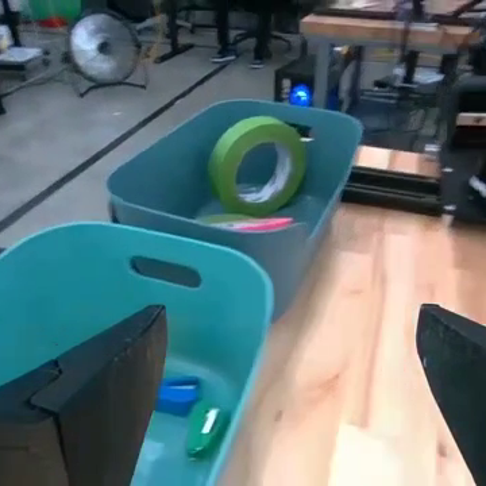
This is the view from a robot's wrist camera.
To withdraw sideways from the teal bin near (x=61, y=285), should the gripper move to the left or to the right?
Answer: Right
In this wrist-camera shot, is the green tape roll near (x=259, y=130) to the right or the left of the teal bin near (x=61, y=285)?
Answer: Right
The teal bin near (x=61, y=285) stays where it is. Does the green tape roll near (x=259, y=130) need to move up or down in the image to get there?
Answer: Down
